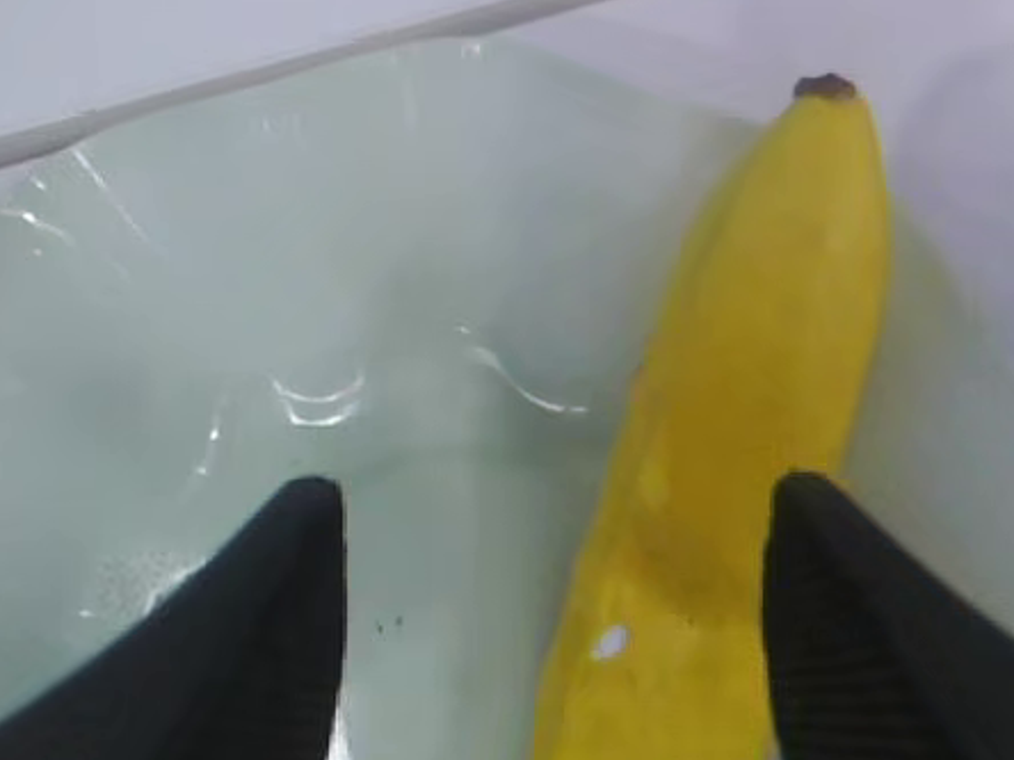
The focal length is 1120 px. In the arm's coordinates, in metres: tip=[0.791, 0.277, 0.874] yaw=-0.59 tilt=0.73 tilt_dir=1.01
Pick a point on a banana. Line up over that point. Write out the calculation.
Banana: pixel (654, 731)
Spot straight below the gripper: (558, 602)
Error right in the picture ≈ 0.015 m
Error up in the picture ≈ -0.019 m
Picture right, in the arm's axes = (cos(yaw), sin(yaw)) = (cos(-0.59), sin(-0.59)) = (0.831, -0.556)
Picture up, in the arm's axes = (-sin(yaw), cos(yaw)) = (0.556, 0.831)
Move = error right * picture right + error up * picture up = 0.015 * (0.831, -0.556) + (-0.019) * (0.556, 0.831) = (0.002, -0.024) m
New position = tip + move = (0.791, 0.277) + (0.002, -0.024) = (0.793, 0.253) m
Distance to move = sqrt(0.002^2 + (-0.024)^2) = 0.024 m
Already lined up (within 0.02 m)? 0.024 >= 0.02, so no
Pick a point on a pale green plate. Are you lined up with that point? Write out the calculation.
Pale green plate: pixel (375, 272)
Spot straight below the gripper: (558, 602)
Error right in the picture ≈ -0.035 m
Error up in the picture ≈ 0.060 m
Picture right, in the arm's axes = (cos(yaw), sin(yaw)) = (cos(-0.59), sin(-0.59)) = (0.831, -0.556)
Picture up, in the arm's axes = (-sin(yaw), cos(yaw)) = (0.556, 0.831)
Move = error right * picture right + error up * picture up = -0.035 * (0.831, -0.556) + 0.060 * (0.556, 0.831) = (0.004, 0.069) m
New position = tip + move = (0.791, 0.277) + (0.004, 0.069) = (0.795, 0.346) m
Distance to move = sqrt(0.004^2 + 0.069^2) = 0.069 m
Lined up (within 0.02 m)? 0.069 >= 0.02, so no
